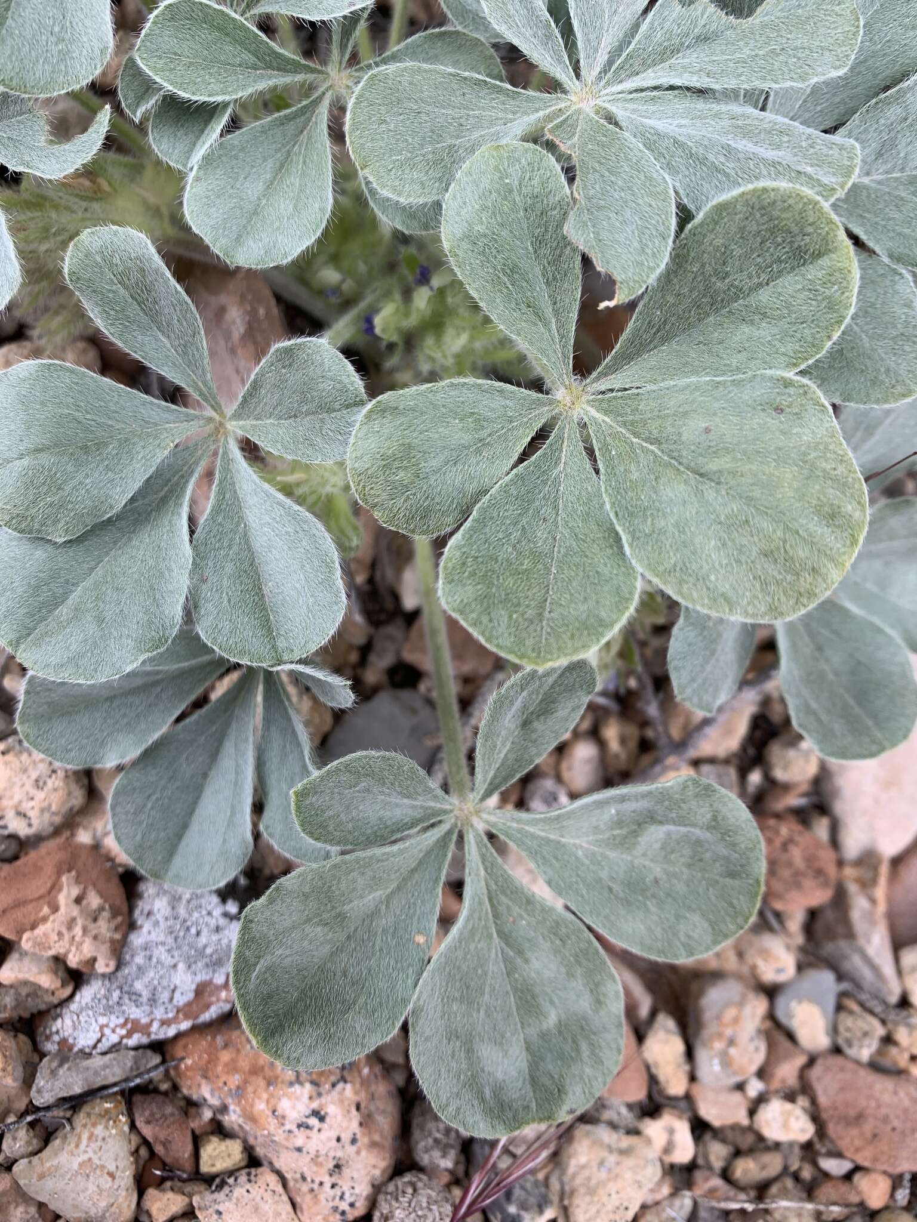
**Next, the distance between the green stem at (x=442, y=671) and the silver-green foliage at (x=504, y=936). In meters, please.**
0.039 meters

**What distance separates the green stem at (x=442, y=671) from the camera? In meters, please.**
0.200 meters

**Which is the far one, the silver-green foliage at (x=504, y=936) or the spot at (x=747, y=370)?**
the silver-green foliage at (x=504, y=936)

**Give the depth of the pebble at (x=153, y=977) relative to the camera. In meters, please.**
0.193 meters

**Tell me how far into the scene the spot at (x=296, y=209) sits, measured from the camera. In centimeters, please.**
17.7 centimeters

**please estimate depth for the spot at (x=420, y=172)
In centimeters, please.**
16.5 centimeters

